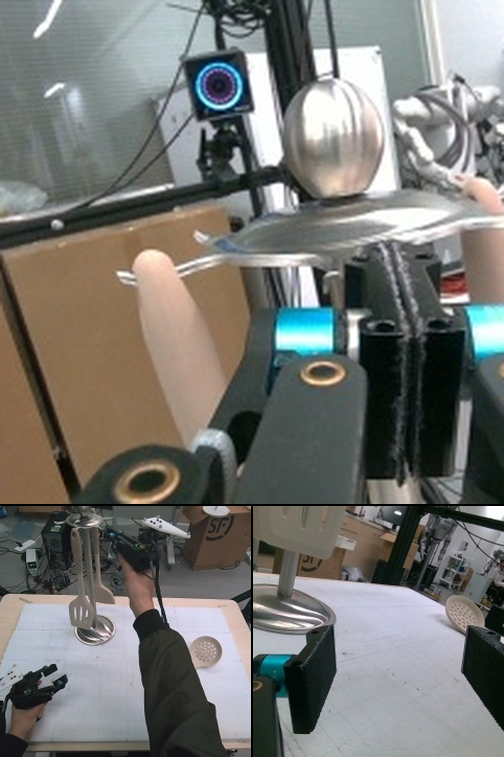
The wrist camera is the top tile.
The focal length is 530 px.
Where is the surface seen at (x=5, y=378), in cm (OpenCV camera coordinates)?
(-73.0, 38.3, 172.0)

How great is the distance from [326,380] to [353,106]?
0.108m

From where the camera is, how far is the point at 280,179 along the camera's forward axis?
132.7cm

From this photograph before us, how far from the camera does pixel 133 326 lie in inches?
74.06

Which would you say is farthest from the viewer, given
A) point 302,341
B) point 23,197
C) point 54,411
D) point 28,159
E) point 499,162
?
point 499,162

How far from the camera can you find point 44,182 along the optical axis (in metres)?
2.331

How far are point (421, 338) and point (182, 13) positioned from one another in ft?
9.147

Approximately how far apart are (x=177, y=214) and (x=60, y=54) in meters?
0.905

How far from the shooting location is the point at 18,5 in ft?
7.438

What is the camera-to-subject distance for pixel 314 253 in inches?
5.80

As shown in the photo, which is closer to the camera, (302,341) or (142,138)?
(302,341)

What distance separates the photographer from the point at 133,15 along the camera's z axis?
97.91 inches

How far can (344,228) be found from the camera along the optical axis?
0.487ft

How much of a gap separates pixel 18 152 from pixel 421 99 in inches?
74.37

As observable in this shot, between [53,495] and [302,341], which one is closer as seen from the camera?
[302,341]

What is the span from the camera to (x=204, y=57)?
111.2 centimetres

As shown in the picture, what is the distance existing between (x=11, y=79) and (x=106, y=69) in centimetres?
37.7

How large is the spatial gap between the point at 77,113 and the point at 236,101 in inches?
56.97

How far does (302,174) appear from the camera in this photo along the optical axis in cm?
16.3

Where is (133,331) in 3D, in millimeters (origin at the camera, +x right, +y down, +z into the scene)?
(-392, 272, 1881)

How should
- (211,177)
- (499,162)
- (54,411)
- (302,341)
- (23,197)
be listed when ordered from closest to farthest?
(302,341)
(211,177)
(54,411)
(23,197)
(499,162)

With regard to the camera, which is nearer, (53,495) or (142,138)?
(53,495)

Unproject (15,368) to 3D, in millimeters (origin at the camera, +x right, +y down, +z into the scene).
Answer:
(-707, 356, 1731)
